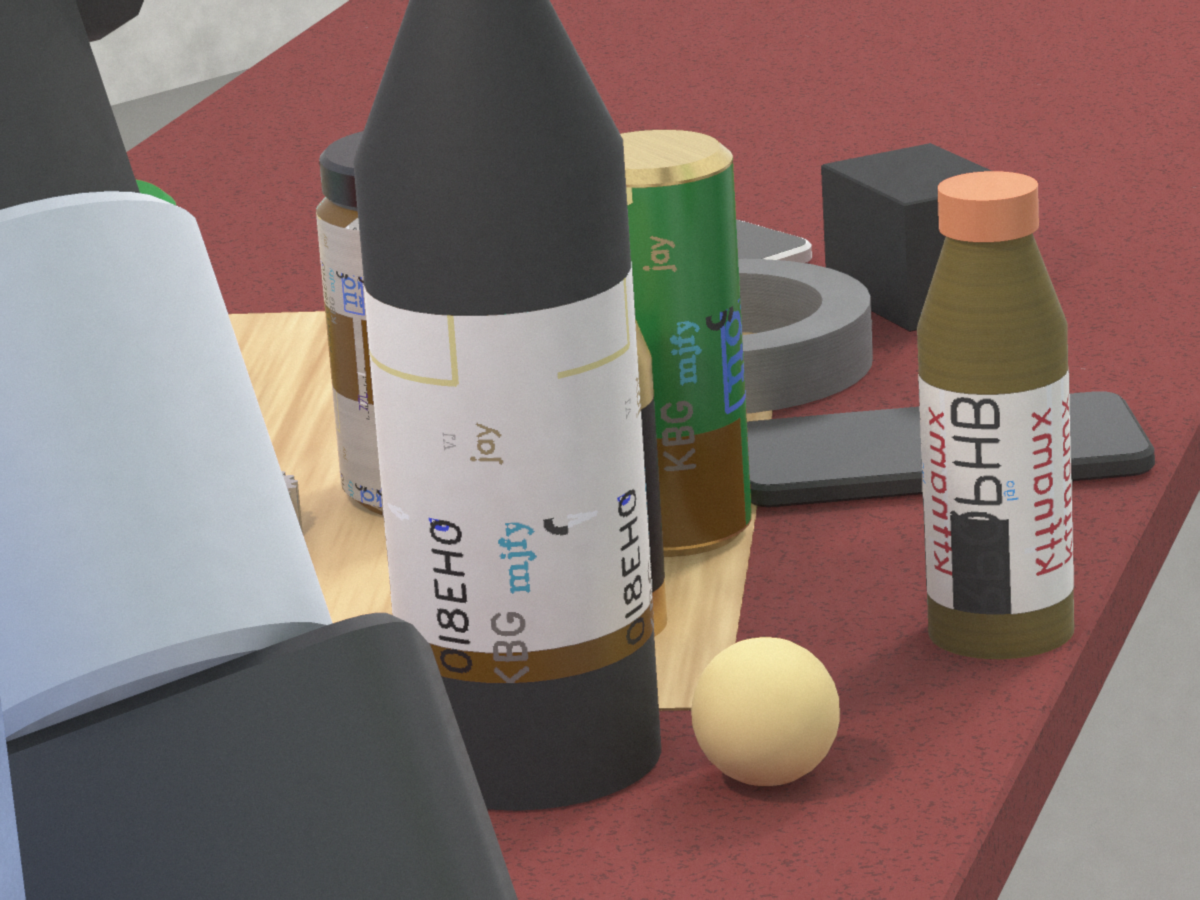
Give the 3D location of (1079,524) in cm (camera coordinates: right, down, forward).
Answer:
(16.0, 2.5, 133.9)

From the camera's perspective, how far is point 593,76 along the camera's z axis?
1920 millimetres

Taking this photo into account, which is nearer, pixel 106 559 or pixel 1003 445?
pixel 106 559

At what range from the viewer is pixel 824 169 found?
1573 millimetres

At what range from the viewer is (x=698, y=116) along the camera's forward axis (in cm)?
184.2

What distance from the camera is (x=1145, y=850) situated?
3.122 m

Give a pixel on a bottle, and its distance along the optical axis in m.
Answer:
(995,428), 1.212 m

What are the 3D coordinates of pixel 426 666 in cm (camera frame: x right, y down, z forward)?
(-2.7, 3.4, 63.6)

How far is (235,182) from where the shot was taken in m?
1.788

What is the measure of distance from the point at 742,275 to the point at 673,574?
24.6 centimetres

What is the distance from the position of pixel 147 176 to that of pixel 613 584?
71.2 cm

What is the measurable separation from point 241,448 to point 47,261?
0.140ft

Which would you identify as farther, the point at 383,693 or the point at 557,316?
the point at 557,316

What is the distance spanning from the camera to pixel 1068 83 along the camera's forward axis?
1856 mm

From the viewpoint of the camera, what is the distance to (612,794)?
1164 millimetres

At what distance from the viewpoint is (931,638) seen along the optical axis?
4.118 feet

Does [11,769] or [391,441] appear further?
[391,441]

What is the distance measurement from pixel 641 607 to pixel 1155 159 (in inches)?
25.20
